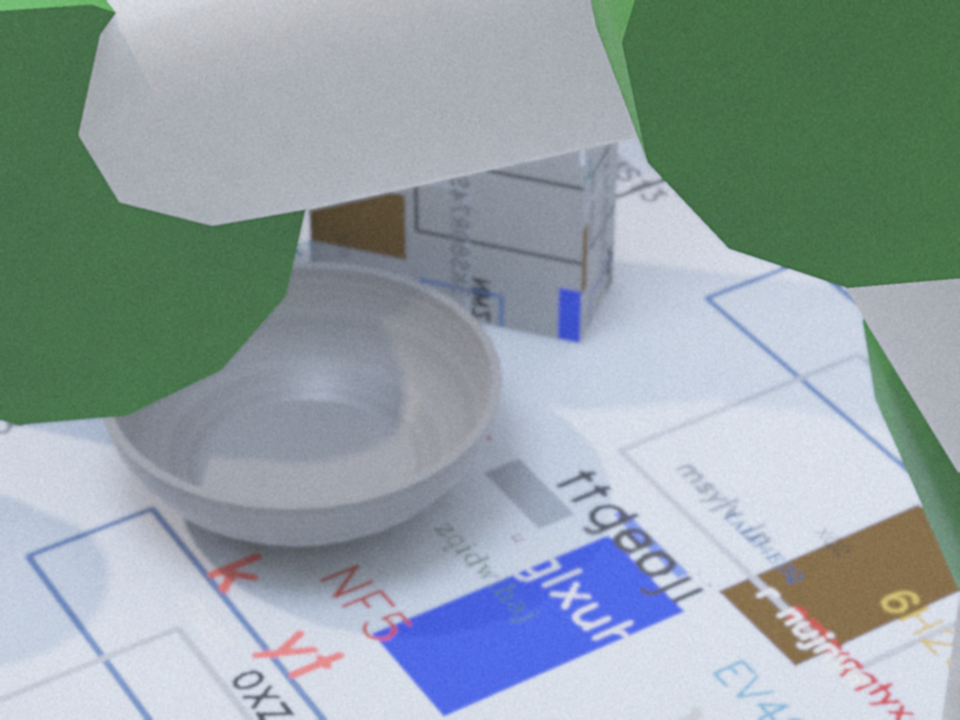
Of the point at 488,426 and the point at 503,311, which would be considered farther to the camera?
the point at 503,311

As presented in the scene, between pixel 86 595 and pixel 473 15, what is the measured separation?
38.2 centimetres

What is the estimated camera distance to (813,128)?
0.390m

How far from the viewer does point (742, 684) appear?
74.6 cm

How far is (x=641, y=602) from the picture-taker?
2.534ft

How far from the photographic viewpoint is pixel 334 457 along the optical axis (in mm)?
817

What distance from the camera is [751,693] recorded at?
0.743 m

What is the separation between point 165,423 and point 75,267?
315 millimetres

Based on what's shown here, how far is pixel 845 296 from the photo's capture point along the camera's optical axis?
35.00 inches

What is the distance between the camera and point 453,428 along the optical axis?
0.813m

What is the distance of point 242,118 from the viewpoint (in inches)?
18.38

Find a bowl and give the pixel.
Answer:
(324, 414)

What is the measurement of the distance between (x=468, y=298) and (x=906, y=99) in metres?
0.487

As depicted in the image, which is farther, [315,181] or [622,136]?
[315,181]

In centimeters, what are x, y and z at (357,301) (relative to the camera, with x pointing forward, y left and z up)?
(84.1, 3.7, 1.8)

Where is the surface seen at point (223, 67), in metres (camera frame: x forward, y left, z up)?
(0.462, 0.043, 0.049)

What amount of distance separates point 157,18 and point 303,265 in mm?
374
